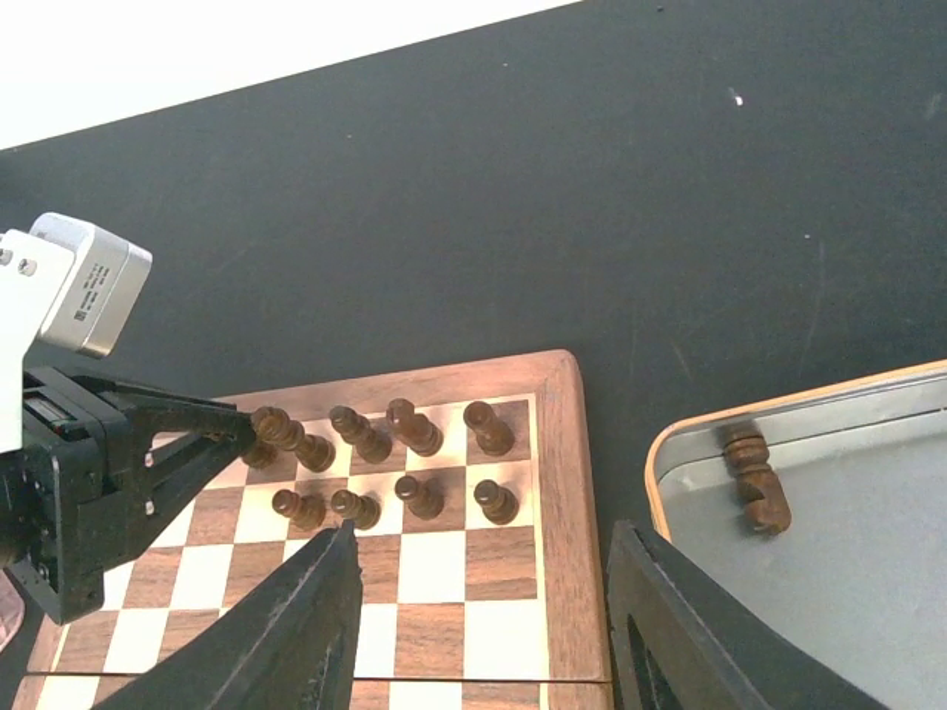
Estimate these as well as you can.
- For a straight-on approach to the board at [475, 602], what lateral and vertical repositioning does the gripper need first?
a) 0.1 cm to the left, 12.4 cm up b) 0.1 cm to the left, 12.4 cm down
- b
- For the dark pawn at [494, 435], what's the left/right correction for the gripper?
- 0.7 cm to the right
- From the jaws, how far left or right is the metal tray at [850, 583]?
a) 14.2 cm to the right b) 14.2 cm to the left
- a
- Camera-to-board at [475, 602] range?
a) 23.8 cm b) 16.5 cm
- a
- Suppose you drive the end effector forward by 12 cm. Would you still come up short of the metal tray?
a) Yes b) No
- b
- What's the approach distance from the fingertips to the dark pawn at [494, 435]?
a) 8.8 cm b) 14.4 cm c) 5.4 cm d) 23.5 cm
- b
